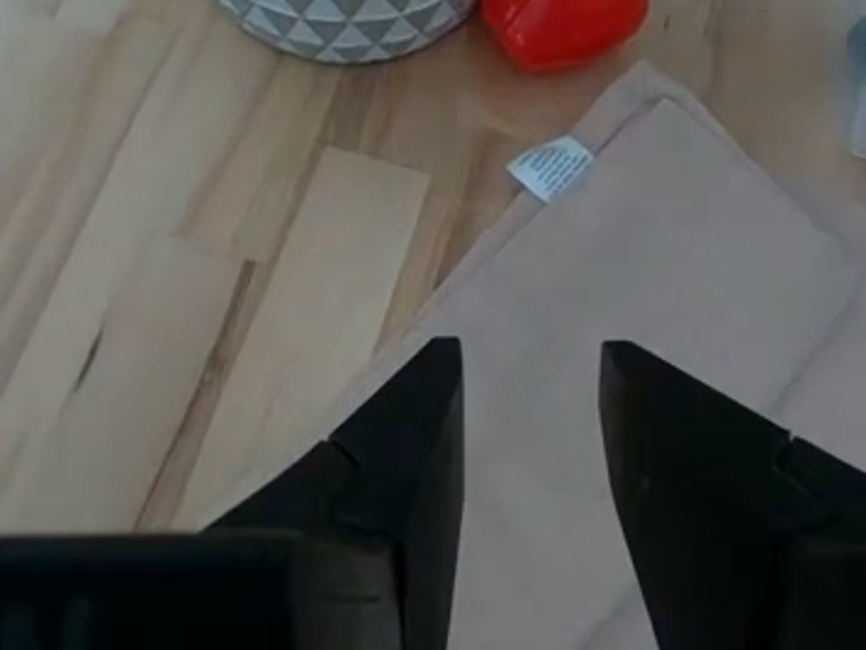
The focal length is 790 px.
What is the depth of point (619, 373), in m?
0.096
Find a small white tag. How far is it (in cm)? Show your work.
Location: (546, 169)
Endpoints: (526, 188), (574, 140)
Size in pixels = √((574 − 526)² + (188 − 140)²) = 68 px
Physical size ≈ 2.5 cm
Distance from the camera = focal length × physical size / size in pixels = 790 × 2.5 / 68 = 29.0 cm
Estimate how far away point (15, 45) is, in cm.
30.5
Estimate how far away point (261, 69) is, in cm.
30.9
